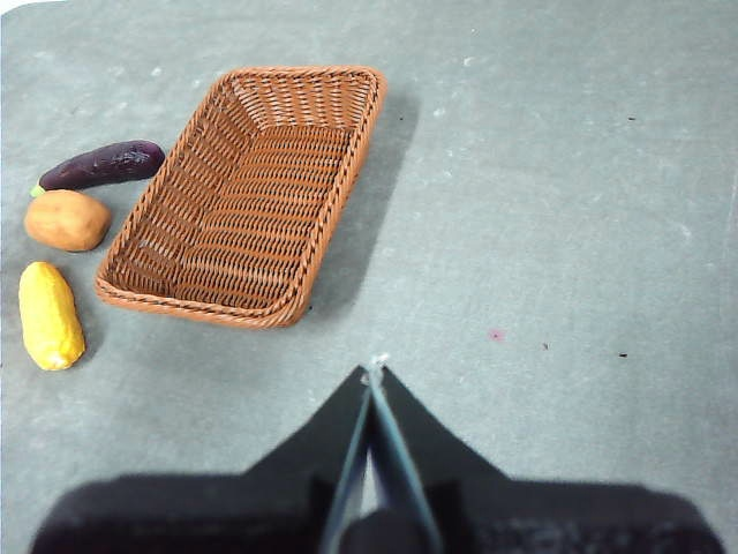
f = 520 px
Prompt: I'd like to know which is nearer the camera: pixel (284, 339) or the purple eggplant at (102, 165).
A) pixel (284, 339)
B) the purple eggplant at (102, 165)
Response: A

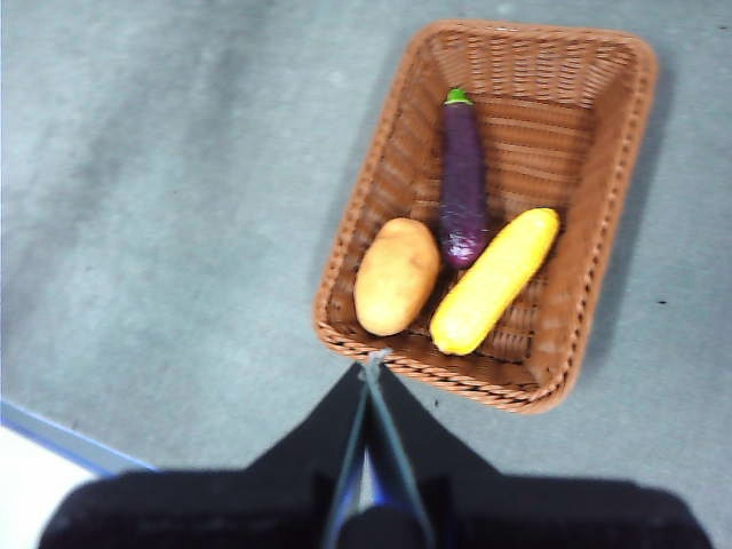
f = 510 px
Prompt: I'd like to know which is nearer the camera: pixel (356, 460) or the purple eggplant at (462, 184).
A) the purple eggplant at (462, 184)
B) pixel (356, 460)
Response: B

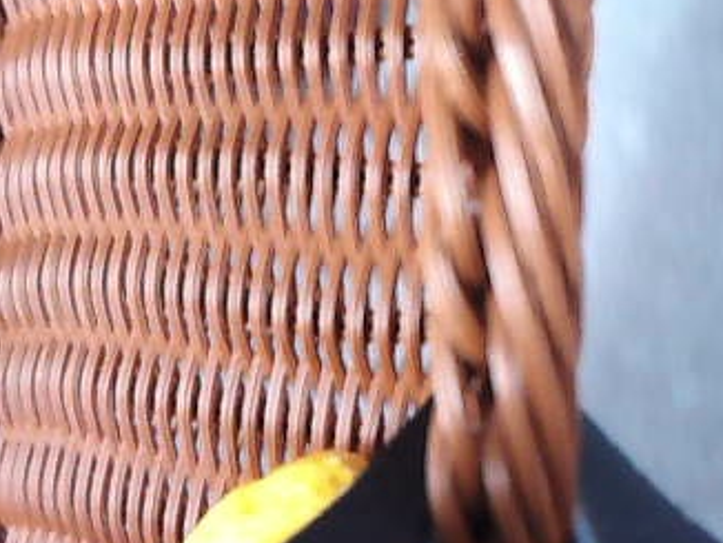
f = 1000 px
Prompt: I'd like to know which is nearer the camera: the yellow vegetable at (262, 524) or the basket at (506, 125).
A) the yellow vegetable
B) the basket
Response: B

